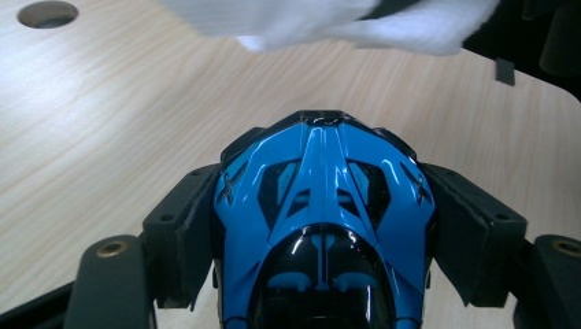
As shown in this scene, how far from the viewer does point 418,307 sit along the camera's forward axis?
75 mm

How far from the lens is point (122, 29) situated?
28.8 cm

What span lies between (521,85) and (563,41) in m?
0.219

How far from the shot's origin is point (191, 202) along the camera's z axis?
74mm

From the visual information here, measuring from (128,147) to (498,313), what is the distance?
0.272m

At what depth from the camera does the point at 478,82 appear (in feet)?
1.069

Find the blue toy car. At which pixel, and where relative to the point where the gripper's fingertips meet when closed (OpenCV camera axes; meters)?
(322,206), offset (-0.002, 0.003, -0.040)

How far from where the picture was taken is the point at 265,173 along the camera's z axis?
3.03 inches

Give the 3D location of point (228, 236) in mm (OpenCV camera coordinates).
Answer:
(-16, 19, 78)

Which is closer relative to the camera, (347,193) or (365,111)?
(347,193)

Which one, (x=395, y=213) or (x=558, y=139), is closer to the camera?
(x=395, y=213)

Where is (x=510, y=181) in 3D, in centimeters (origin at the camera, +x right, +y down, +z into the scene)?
(18.6, 1.4, 25.0)

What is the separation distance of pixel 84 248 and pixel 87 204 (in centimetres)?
2.9

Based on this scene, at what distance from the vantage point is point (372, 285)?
71mm

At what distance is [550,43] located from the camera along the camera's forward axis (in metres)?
0.160

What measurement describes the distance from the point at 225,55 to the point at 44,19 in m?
0.185

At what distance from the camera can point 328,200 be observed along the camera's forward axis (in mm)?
74

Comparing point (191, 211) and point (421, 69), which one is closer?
point (191, 211)
